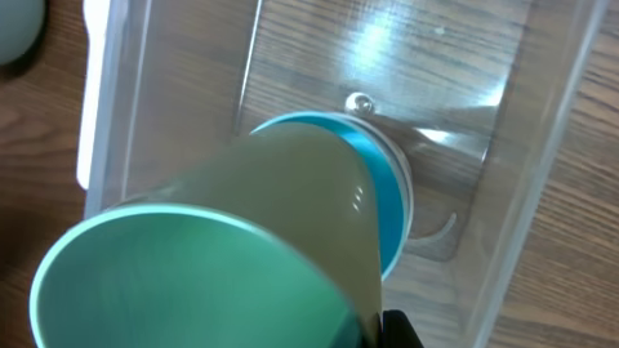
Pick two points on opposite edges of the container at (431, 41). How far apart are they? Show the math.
Actual size: about 18.5 cm
Edges: (108, 19), (547, 171)
Size in the image = sqrt((547 - 108)^2 + (171 - 19)^2) = 465 px
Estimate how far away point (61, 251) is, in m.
0.080
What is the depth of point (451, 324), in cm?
26.8
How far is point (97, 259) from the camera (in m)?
0.091
